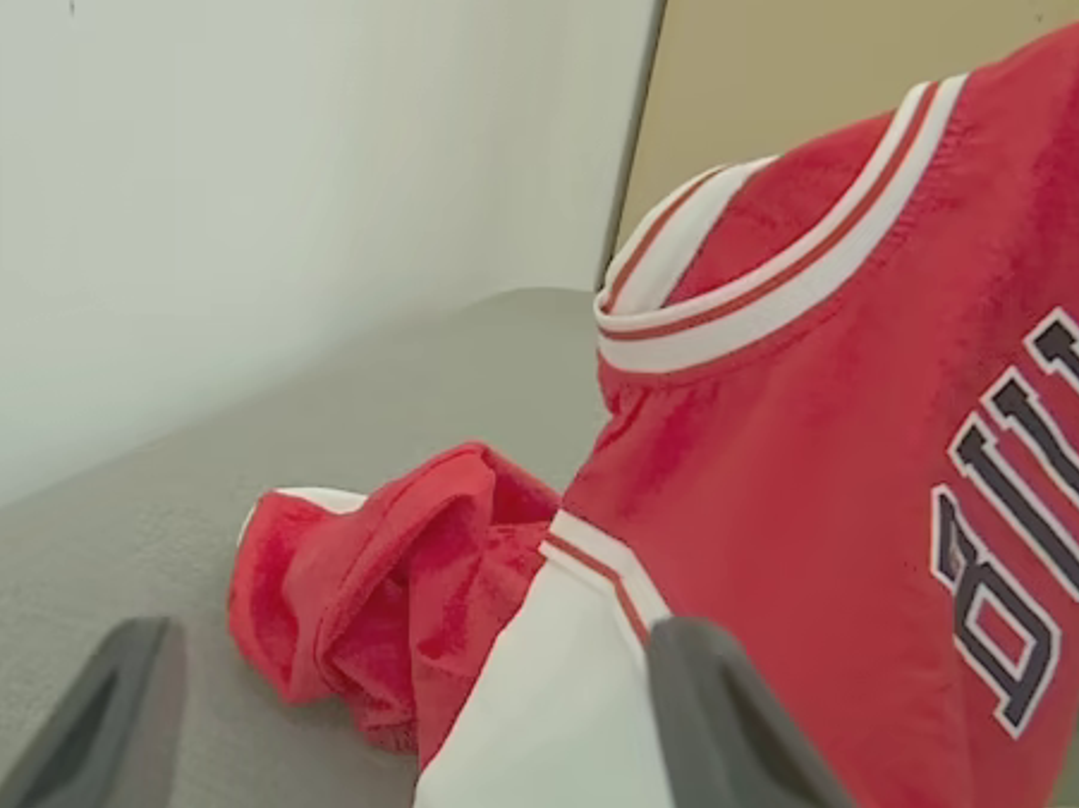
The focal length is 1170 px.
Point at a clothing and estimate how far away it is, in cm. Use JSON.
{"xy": [881, 302], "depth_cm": 28.3}
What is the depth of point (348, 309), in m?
1.138
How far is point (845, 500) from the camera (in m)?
0.286
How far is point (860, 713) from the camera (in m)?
0.282
